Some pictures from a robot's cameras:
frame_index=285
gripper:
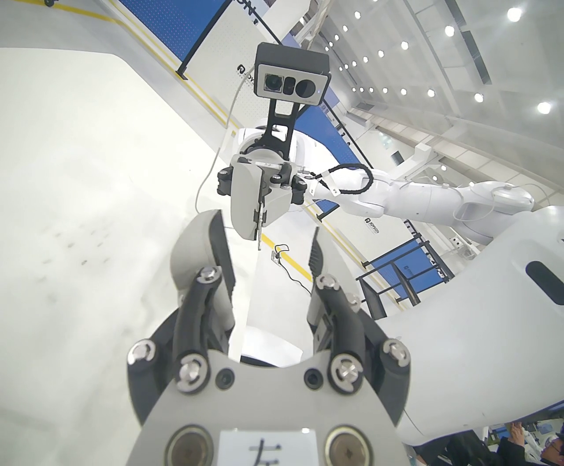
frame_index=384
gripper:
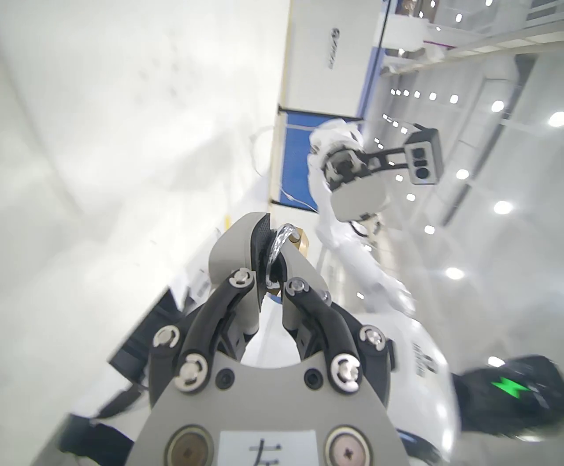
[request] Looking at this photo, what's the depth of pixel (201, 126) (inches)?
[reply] 11.7 inches.
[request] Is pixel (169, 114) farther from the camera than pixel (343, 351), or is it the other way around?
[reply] Pixel (169, 114).
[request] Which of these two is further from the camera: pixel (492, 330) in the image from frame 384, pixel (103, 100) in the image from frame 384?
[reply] Pixel (492, 330) in the image from frame 384.
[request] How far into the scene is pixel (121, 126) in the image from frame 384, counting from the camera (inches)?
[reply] 7.1 inches.
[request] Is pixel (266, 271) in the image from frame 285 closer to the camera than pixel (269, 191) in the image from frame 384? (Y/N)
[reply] Y.
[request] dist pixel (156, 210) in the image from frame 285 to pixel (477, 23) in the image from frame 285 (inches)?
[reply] 221.7 inches.
